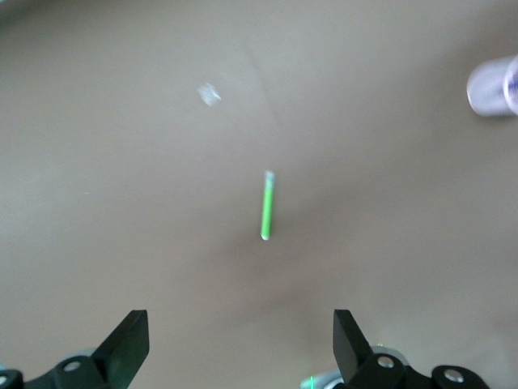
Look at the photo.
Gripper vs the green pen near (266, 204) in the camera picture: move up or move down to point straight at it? Up.
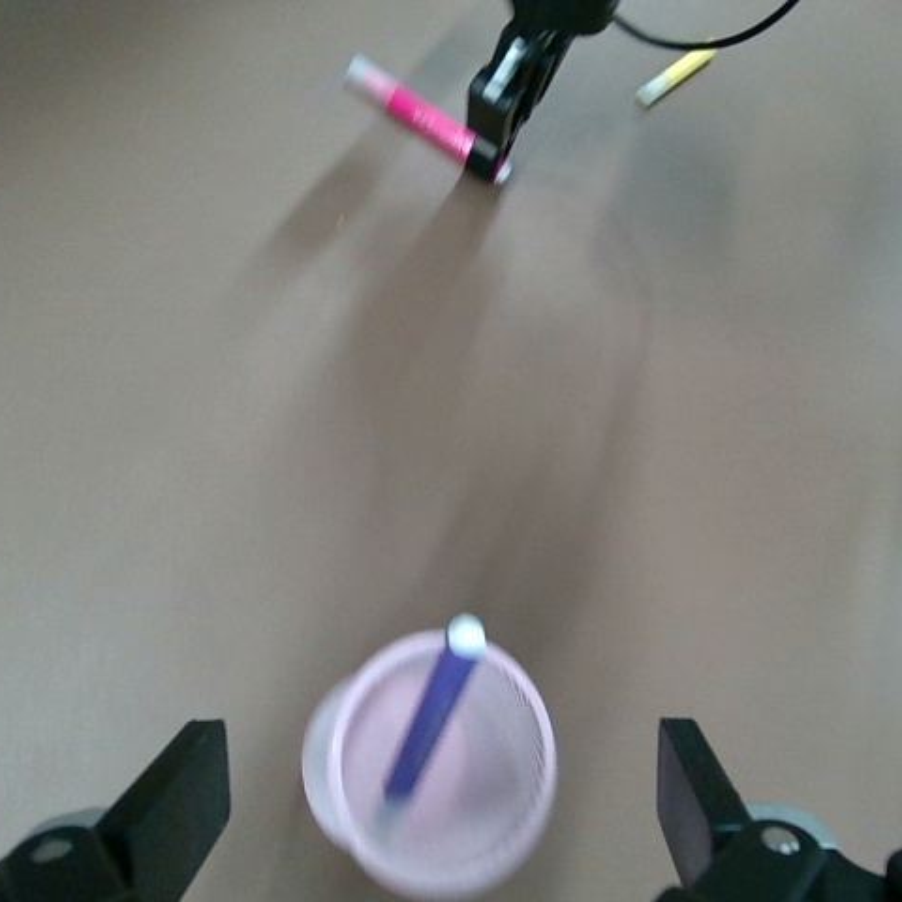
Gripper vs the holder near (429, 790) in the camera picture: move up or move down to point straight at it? Down.
